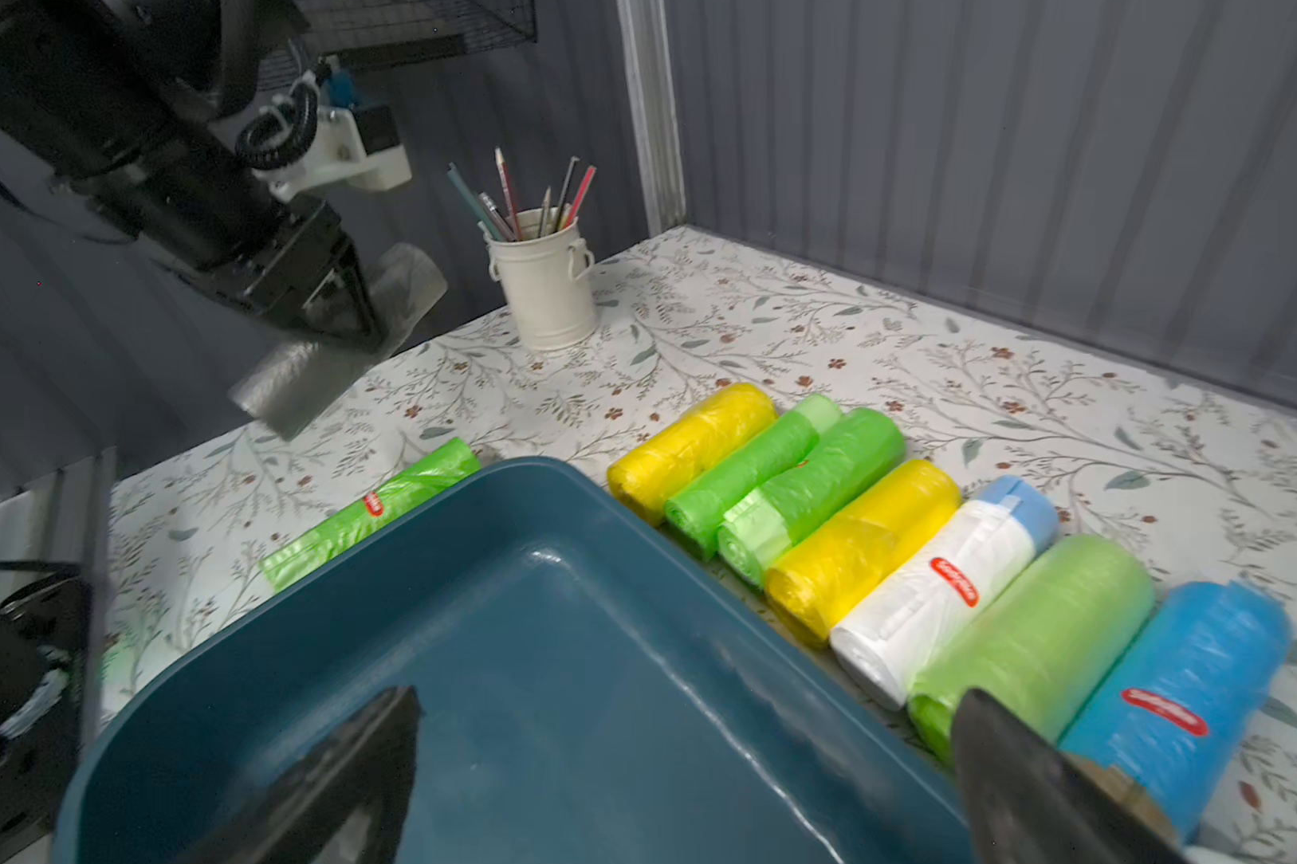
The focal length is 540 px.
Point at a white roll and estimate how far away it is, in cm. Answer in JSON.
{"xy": [928, 600], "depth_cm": 27.1}
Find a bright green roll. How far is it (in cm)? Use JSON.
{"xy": [1039, 647], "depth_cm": 24.3}
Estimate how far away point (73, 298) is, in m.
0.512
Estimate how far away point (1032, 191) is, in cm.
48.2
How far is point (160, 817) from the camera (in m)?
0.239
